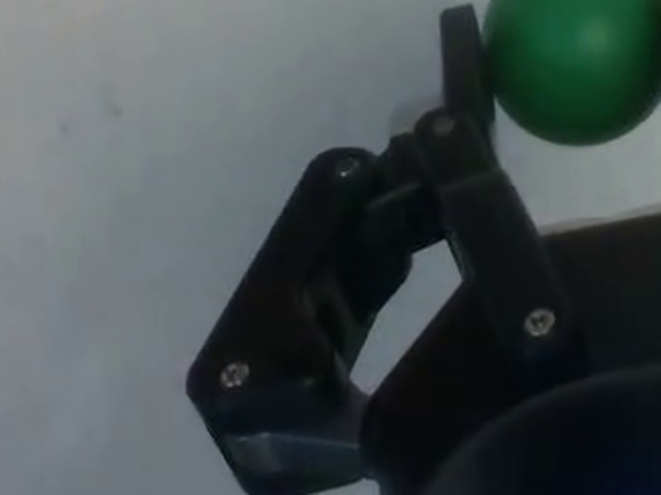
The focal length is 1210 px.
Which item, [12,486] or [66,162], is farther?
[12,486]

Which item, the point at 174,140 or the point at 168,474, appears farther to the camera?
the point at 168,474

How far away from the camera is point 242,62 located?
377 millimetres

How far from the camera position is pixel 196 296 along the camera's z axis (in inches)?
16.77

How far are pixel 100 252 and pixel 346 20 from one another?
0.384 feet

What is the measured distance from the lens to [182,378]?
0.446 metres

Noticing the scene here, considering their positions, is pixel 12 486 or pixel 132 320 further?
pixel 12 486

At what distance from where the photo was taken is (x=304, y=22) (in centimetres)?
37.0

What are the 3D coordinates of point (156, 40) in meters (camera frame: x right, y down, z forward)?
(-0.052, -0.063, 0.373)

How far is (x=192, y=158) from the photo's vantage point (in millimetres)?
396

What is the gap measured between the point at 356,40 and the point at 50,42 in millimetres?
92

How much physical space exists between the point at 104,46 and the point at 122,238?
0.069m

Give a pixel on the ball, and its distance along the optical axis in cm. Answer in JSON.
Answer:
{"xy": [584, 38], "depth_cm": 20.4}

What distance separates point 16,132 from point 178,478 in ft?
0.503

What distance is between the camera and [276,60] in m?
0.377

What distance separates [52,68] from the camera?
14.91 inches

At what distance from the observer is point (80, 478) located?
470mm

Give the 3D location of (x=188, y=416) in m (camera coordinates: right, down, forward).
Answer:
(-0.052, 0.062, 0.455)
